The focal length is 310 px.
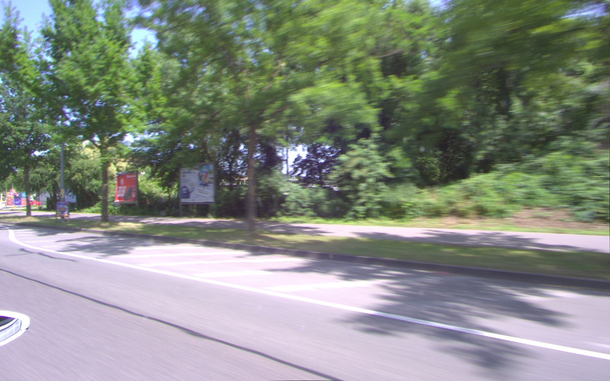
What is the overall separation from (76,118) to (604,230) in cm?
2254

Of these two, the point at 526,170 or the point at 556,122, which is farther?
the point at 556,122

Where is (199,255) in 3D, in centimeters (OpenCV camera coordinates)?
(-281, 151, 830)

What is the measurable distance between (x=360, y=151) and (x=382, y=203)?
2.65 m

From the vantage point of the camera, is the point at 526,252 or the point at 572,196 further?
the point at 572,196

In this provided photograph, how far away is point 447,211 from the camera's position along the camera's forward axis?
1332cm

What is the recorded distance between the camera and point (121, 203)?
29376mm

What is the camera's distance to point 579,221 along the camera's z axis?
36.0 feet

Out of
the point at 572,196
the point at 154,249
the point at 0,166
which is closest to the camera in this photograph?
the point at 154,249

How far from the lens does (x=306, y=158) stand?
2718 cm

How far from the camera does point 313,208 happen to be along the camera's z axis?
16.6 meters

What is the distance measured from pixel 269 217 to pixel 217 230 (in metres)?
4.75

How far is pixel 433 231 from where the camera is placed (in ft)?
37.1

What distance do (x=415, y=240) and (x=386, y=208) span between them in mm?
4853

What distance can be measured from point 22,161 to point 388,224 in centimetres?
2355

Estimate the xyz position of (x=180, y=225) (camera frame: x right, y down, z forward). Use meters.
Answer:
(-6.00, 1.35, 15.02)

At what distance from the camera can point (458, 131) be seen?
18001mm

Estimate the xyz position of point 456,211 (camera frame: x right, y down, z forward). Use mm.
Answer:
(6520, 635, 13466)

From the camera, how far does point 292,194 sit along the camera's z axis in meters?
17.4

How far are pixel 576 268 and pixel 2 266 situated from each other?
11996 mm

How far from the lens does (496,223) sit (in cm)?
1182

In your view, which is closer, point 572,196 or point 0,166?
point 572,196

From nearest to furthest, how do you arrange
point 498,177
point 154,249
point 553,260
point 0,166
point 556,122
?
point 553,260
point 154,249
point 498,177
point 556,122
point 0,166
